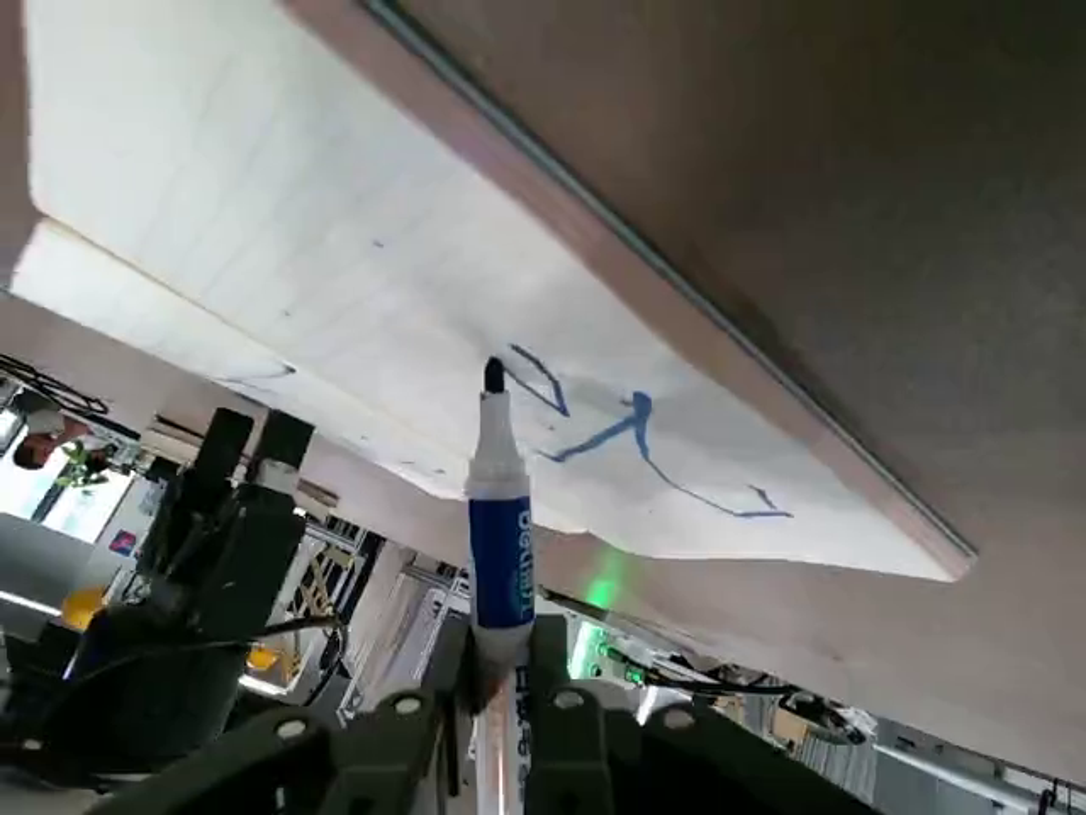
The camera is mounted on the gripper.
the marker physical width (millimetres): 12
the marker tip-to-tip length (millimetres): 65
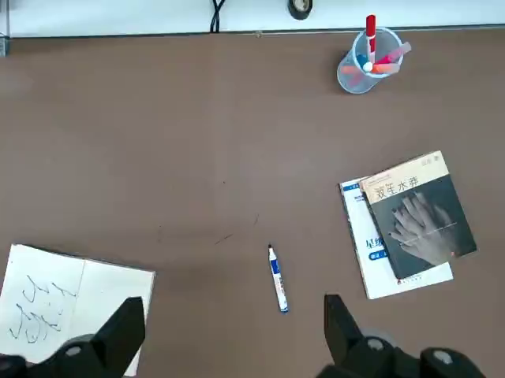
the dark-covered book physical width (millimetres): 162
